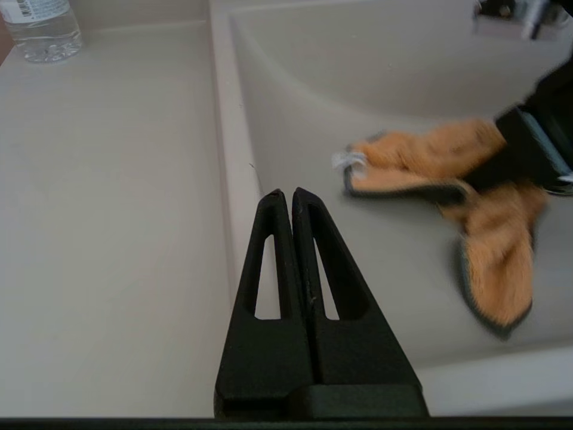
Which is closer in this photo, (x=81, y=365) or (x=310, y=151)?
(x=81, y=365)

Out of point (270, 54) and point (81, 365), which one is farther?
point (270, 54)

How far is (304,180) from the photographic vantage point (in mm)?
344

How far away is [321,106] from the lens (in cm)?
40.0

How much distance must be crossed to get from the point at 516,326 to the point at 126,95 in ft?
1.25

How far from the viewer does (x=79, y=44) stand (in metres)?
0.42

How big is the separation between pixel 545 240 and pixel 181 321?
0.990 ft

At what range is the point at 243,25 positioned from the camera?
1.148 feet

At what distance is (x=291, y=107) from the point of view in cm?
38.2

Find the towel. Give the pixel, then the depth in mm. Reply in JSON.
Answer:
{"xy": [495, 263], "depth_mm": 286}

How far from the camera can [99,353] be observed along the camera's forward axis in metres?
0.21

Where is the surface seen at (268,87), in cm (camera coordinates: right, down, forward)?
(-1.8, -12.1, 36.8)

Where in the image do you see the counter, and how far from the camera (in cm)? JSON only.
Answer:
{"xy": [51, 209], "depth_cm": 27.2}

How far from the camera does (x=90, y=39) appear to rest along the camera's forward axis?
0.44m

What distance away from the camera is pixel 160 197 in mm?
280

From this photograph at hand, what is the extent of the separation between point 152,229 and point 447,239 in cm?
23.4

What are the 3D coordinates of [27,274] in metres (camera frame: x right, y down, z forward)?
(-0.169, 0.039, 0.237)

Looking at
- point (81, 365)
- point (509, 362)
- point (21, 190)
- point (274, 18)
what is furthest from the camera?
point (274, 18)

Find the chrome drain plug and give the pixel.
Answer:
[570, 186]

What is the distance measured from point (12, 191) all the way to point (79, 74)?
168 millimetres
